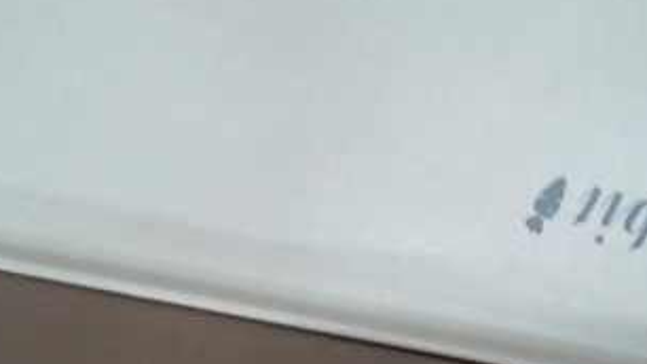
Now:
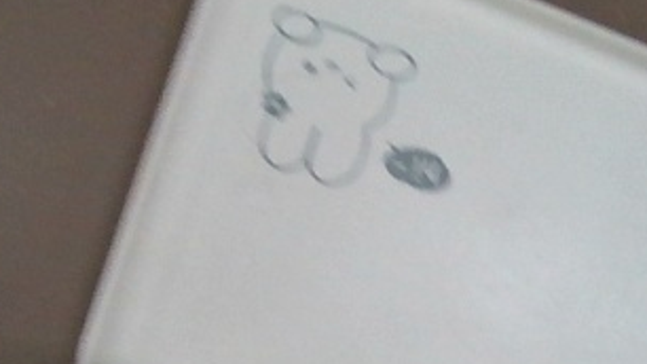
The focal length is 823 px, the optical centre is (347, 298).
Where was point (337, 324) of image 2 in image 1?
[187, 19]
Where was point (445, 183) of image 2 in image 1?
out of view
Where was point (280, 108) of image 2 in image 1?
out of view
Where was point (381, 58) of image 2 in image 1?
out of view
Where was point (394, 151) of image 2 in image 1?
out of view
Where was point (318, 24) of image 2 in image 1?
out of view
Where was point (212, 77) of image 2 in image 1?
out of view
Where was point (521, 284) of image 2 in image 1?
out of view
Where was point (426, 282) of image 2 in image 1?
out of view
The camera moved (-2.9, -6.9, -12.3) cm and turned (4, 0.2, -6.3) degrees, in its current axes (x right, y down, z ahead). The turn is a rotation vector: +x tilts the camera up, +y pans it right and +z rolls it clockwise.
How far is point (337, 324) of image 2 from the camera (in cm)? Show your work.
Same point in image 1: (187, 19)
Lens distortion: small
Without the rotation = (187, 19) rotated by (-4, -0.2, 6.3) degrees = (215, 66)
Disparity in y = 66 - 324 = -258 px
Pixels from centre = 66 - 298 = -232 px
Depth = (focal length · move down - pixels from centre · move ahead) / disparity = (823 · (-6.9) - (-232) · (-12.3)) / (-258) = (-5678.7 - 2853.6) / (-258) = -8532.3 / (-258) = 33.1 cm
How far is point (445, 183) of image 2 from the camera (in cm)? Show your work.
Same point in image 1: out of view, so can't triangulate
Estimated depth ≈ 33.6 cm
